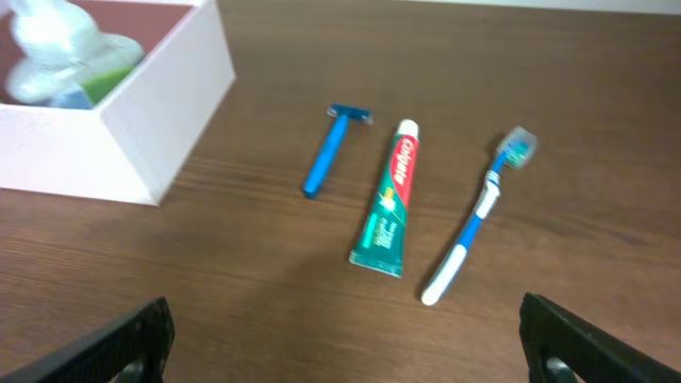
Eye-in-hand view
- the toothbrush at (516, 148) distance (gripper tips): 262 mm
- the toothpaste tube distance (gripper tips): 142 mm
- fingertip advance needed to reach the blue razor at (346, 113): 267 mm
